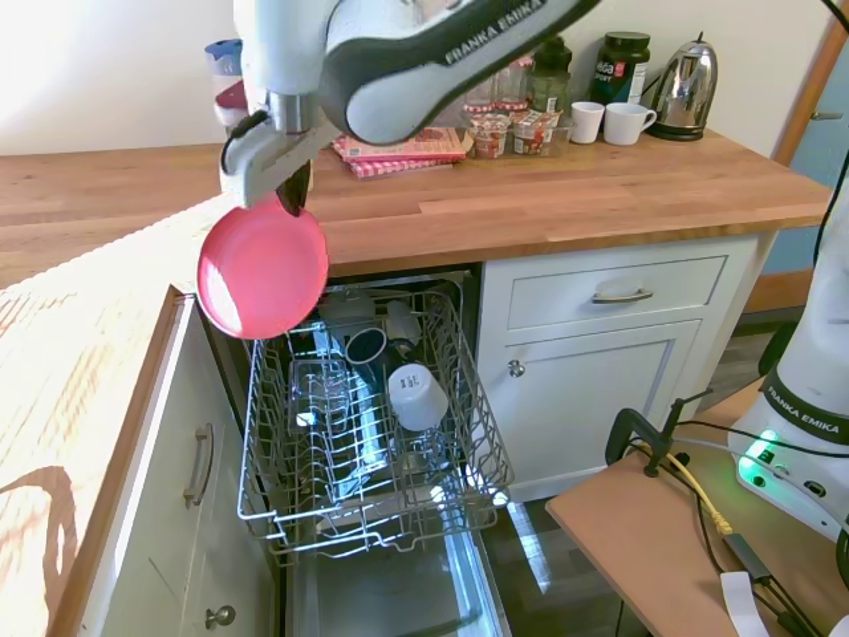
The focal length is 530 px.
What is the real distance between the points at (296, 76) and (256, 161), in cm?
9.9
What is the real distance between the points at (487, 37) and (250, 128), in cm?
26.1
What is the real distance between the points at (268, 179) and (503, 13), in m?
0.316
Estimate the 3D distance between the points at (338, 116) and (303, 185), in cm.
25.0
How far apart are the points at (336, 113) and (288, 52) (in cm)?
8.6
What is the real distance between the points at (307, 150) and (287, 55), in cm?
15.7
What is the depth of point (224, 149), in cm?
53.1
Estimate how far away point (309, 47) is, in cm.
49.1
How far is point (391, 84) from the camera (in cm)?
43.5
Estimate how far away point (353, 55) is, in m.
0.431
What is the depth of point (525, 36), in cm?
43.0
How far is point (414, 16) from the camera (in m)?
0.484
